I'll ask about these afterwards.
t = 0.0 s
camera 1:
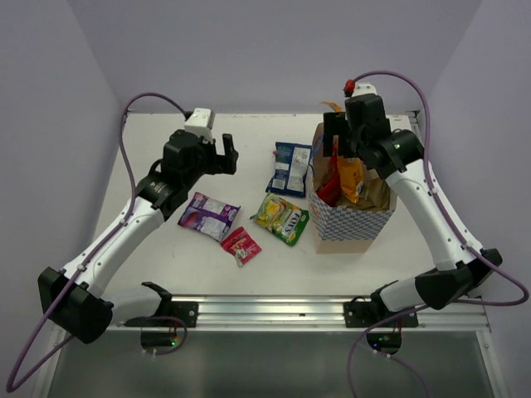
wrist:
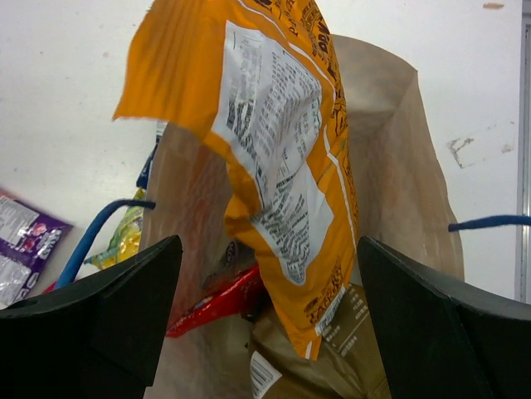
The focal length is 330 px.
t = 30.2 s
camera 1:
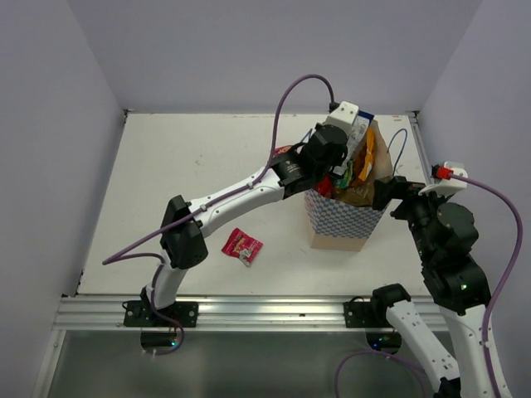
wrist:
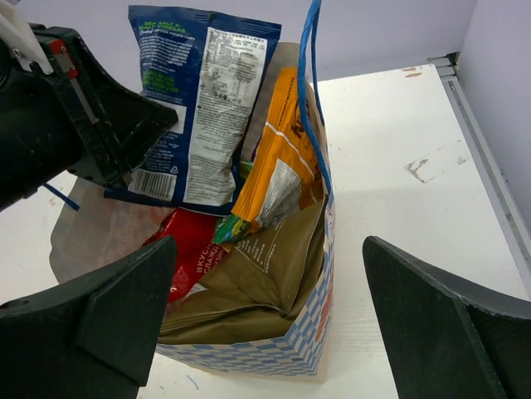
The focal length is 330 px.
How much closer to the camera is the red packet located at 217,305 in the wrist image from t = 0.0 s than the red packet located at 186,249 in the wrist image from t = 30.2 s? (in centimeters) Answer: 8.4
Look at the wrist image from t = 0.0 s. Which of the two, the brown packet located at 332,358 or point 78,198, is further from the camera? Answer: point 78,198
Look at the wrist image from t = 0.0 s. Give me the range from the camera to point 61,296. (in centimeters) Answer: 8.0
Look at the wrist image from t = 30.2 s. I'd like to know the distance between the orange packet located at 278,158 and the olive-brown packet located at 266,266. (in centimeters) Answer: 9.6
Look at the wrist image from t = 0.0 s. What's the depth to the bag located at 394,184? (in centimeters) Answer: 28.3
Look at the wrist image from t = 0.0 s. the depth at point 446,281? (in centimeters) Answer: 9.1
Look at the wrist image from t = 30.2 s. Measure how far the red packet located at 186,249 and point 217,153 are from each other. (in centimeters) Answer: 11.1
